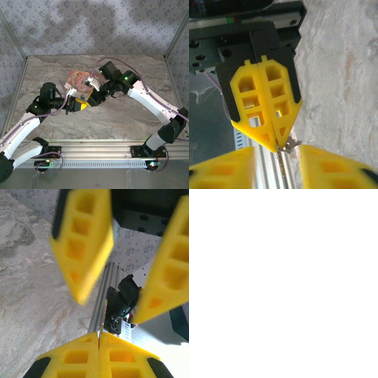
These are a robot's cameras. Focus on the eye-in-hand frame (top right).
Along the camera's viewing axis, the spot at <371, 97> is 33.0 centimeters out.
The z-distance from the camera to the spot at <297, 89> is 10.8 centimeters.
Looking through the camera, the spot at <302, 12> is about 12.1 centimeters away.
